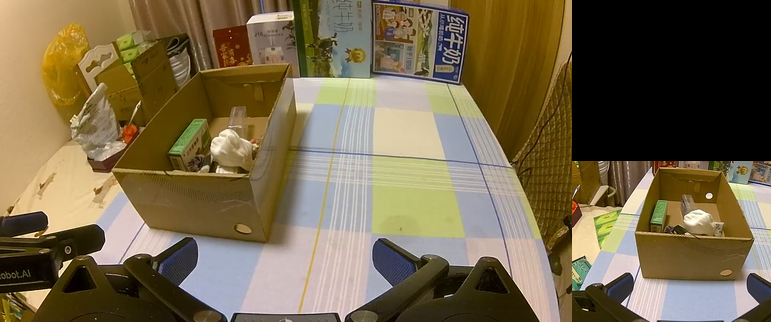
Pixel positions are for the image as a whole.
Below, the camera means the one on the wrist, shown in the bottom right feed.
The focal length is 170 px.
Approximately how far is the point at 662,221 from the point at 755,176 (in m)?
0.601

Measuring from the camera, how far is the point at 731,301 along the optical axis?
336 millimetres

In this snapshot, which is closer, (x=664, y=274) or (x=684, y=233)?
(x=664, y=274)

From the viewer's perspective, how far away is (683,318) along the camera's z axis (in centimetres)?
31.1

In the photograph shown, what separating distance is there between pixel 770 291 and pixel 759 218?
0.544m

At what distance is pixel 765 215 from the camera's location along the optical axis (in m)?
0.568

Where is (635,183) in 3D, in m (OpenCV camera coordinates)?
(-0.402, -0.626, 1.801)

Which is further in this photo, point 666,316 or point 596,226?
point 596,226

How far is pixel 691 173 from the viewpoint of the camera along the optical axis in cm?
53.6

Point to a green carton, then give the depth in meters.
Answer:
[659, 215], 0.452 meters

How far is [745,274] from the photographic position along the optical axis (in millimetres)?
386

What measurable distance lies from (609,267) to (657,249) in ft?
0.530

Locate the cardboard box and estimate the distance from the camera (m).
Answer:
(695, 257), 0.321 m

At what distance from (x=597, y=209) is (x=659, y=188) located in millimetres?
644

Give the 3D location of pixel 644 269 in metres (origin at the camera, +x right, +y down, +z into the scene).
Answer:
(-0.057, 0.058, 0.356)

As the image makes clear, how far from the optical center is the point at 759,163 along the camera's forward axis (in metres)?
0.694

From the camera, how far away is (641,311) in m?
0.322

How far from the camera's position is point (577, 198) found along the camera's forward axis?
3.624 feet

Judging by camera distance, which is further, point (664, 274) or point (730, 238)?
point (664, 274)
